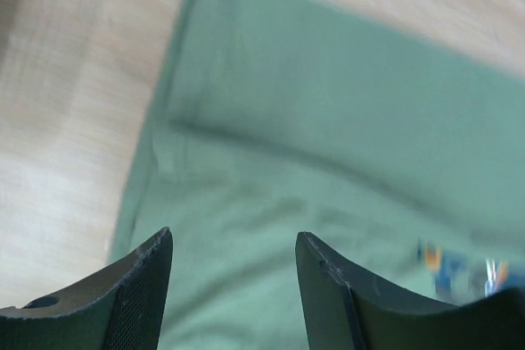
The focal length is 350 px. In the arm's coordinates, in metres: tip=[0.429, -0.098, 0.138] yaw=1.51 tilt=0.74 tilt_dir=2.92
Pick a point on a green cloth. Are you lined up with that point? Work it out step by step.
Green cloth: at (299, 116)
Spot straight below the gripper: (215, 194)
Gap right in the picture ≈ 0.066 m
Gap up in the picture ≈ 0.059 m
Picture right, in the arm's axes = (cos(yaw), sin(yaw)) = (cos(1.51), sin(1.51)) = (0.061, 0.998)
Picture up, in the arm's axes = (-sin(yaw), cos(yaw)) = (-0.998, 0.061)
Move = gap right · picture right + gap up · picture up = 0.066 · (0.061, 0.998) + 0.059 · (-0.998, 0.061) = (-0.055, 0.069) m
New position = tip + move = (0.429, -0.098) + (-0.055, 0.069) = (0.374, -0.029) m
Length of the move = √((-0.055)² + 0.069²) = 0.088 m
Lined up (within 0.02 m)? 0.088 ≥ 0.02, so no
